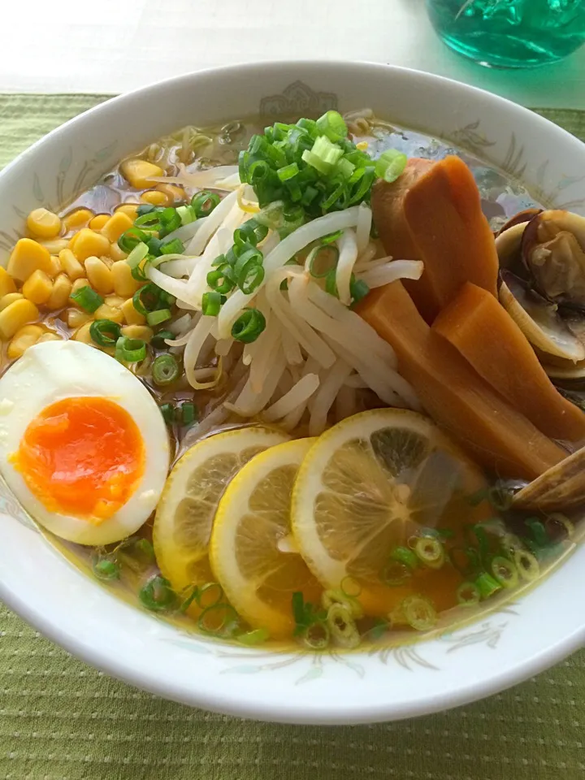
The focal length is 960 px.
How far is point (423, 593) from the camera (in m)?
0.25
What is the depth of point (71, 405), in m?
0.26
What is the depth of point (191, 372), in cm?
27.5
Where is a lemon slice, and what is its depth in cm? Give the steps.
Location: (382, 503)
Endpoints: (338, 586), (422, 417)
Span in pixels = sqrt((422 - 338)^2 + (586 - 417)^2) = 189 px
True span ≈ 5.0 cm
Depth = focal length * true span / span in pixels = 960 * 5.0 / 189 = 25.4 cm
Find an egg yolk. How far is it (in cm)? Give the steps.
Location: (81, 457)
Endpoints: (16, 453), (143, 461)
Span in pixels = sqrt((143 - 16)^2 + (461 - 453)^2) = 127 px
True span ≈ 3.4 cm
Depth = focal length * true span / span in pixels = 960 * 3.4 / 127 = 25.7 cm
